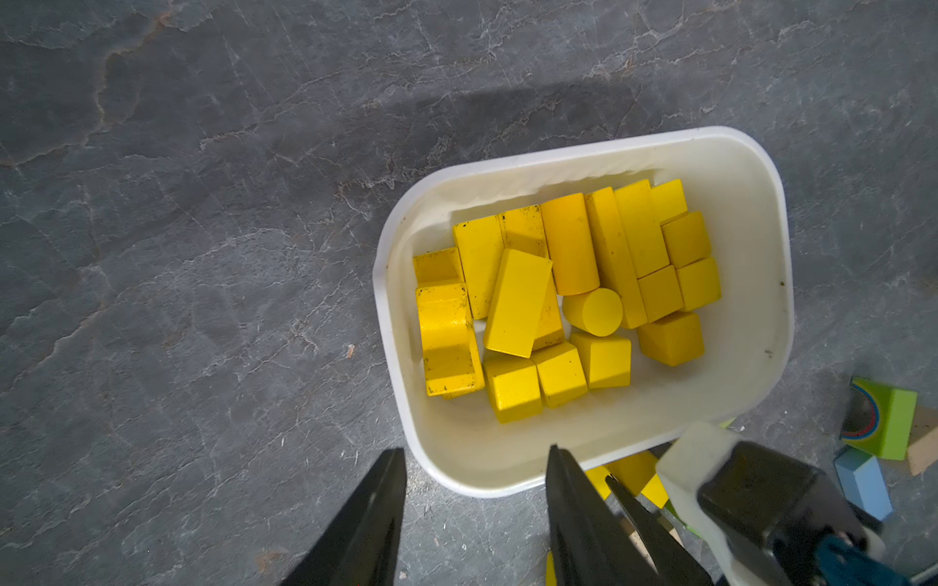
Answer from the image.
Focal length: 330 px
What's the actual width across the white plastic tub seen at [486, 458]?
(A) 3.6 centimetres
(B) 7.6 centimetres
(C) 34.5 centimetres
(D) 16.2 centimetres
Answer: D
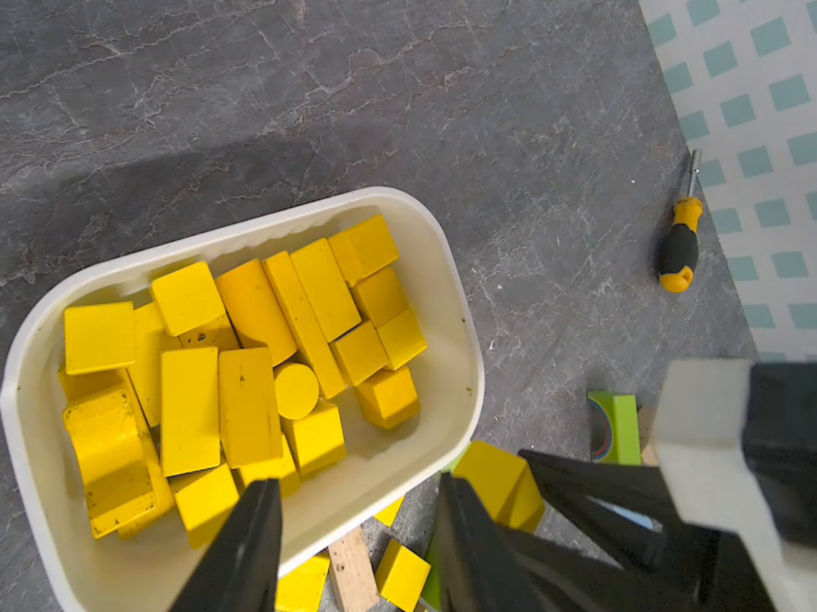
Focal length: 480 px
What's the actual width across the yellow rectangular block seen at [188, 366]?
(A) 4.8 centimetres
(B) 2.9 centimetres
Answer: B
